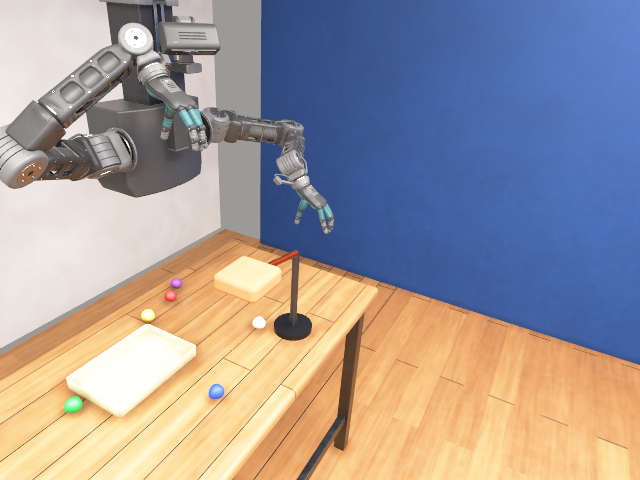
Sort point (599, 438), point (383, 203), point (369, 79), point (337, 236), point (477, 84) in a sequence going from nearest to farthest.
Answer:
point (599, 438) < point (477, 84) < point (369, 79) < point (383, 203) < point (337, 236)

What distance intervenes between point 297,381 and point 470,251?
2016 mm

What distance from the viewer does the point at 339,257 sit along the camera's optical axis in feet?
11.53

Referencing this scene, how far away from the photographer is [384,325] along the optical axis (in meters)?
2.95

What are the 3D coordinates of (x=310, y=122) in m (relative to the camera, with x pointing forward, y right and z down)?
(3.199, -0.065, -0.810)

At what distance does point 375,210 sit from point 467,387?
1.29m

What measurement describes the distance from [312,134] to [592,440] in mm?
2397

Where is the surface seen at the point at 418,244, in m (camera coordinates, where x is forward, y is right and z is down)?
(3.159, 0.671, 0.031)

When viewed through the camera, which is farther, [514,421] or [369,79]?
[369,79]

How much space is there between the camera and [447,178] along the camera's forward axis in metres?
2.89

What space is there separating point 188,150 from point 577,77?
2015 mm

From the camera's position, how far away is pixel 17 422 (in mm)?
1122

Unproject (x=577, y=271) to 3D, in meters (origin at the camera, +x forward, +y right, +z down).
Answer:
(2.733, 1.517, 0.186)

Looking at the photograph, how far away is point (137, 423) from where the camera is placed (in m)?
1.14

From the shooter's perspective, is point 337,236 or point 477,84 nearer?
point 477,84

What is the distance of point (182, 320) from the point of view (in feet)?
4.96

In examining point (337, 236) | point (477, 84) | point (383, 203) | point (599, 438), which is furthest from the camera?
point (337, 236)

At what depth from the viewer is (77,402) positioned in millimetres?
1148

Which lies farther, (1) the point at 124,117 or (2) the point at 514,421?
(2) the point at 514,421

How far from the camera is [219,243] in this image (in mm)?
3796

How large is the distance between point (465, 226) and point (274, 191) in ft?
4.75

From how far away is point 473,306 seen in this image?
3.14 meters

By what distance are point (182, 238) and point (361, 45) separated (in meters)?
1.96
